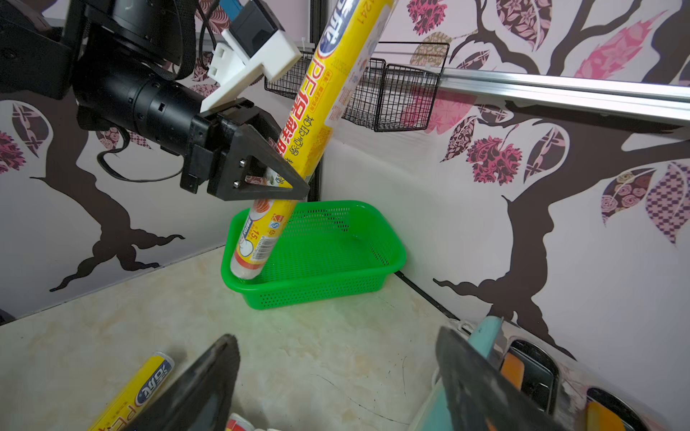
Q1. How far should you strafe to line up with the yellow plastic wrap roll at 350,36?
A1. 0.010 m right

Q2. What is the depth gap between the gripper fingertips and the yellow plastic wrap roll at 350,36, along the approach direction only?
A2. approximately 0.164 m

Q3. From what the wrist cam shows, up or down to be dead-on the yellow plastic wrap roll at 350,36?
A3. up

